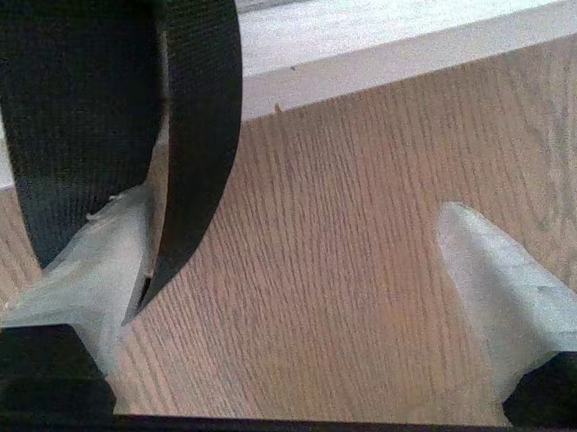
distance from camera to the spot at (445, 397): 299 mm
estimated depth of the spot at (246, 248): 219 mm
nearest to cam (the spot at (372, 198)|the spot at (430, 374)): The spot at (372, 198)
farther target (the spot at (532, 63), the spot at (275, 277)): The spot at (532, 63)
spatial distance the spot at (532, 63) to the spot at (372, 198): 149 mm
